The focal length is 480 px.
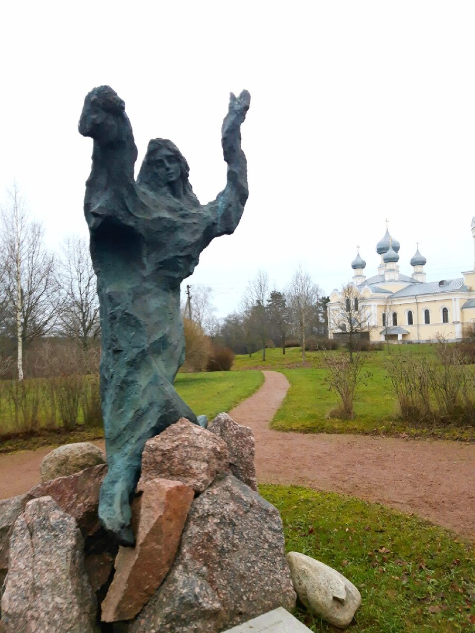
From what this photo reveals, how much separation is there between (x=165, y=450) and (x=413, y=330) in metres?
48.1

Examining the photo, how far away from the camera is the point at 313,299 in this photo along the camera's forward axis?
4338 centimetres

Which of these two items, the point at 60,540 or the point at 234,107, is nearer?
the point at 60,540

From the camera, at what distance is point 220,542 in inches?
130

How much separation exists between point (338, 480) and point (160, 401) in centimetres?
505

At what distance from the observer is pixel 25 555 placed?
3.28 meters

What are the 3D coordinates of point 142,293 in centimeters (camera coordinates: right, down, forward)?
(-81, -20, 412)

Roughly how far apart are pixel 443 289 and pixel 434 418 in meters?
39.0

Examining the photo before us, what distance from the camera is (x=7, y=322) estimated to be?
80.9ft

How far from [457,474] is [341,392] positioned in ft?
15.3

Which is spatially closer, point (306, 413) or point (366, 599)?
point (366, 599)

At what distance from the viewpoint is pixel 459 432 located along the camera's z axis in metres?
10.7

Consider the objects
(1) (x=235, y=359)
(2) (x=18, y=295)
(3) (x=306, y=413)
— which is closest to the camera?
(3) (x=306, y=413)

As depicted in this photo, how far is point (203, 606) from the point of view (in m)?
2.99

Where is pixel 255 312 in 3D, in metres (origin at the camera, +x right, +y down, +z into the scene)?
(1.56, -0.35, 42.53)

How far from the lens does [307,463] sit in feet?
29.2

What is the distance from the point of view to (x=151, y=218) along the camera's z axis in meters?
4.16

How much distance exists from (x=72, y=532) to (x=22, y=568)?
357 mm

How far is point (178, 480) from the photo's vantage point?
137 inches

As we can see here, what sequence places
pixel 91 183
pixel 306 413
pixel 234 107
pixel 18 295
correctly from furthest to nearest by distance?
pixel 18 295, pixel 306 413, pixel 234 107, pixel 91 183

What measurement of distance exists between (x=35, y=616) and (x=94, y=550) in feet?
2.16

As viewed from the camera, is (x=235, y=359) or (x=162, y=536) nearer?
(x=162, y=536)

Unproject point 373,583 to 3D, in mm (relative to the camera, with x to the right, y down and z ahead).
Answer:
(1182, 2321, 4199)
